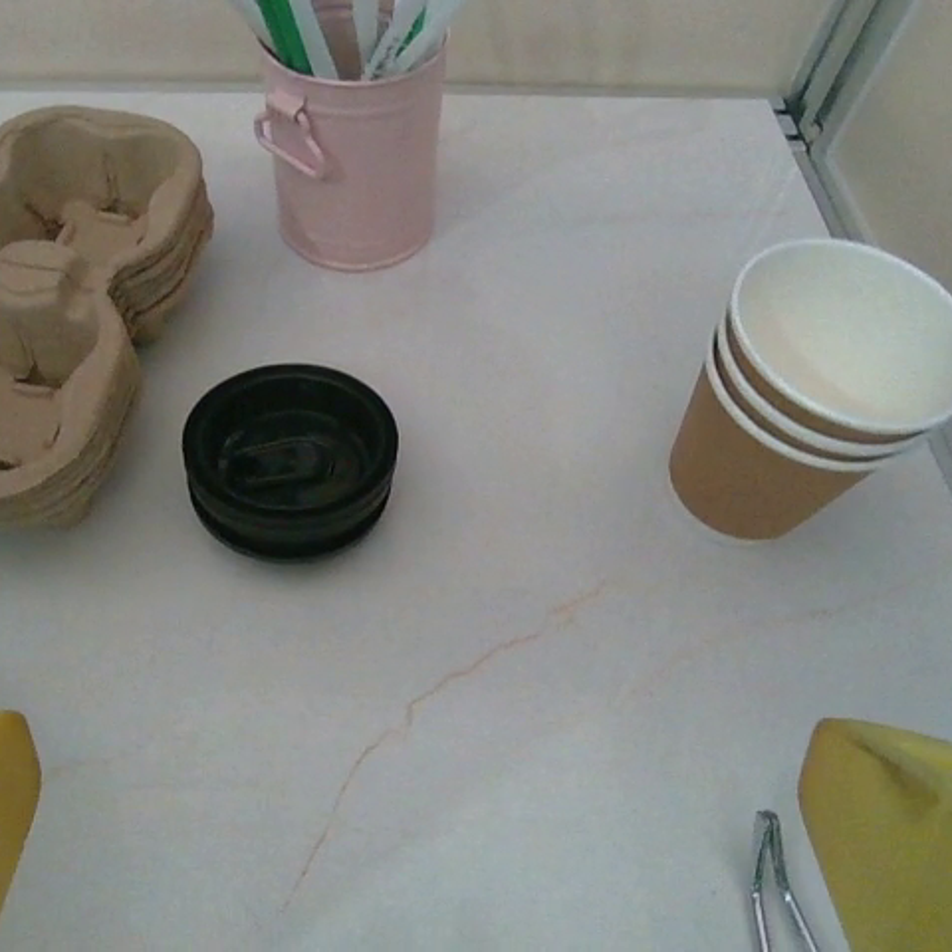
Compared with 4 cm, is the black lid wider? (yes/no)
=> yes
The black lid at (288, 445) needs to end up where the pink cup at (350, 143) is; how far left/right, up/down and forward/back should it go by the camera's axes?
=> 2.6 cm right, 14.7 cm up, 2.4 cm forward
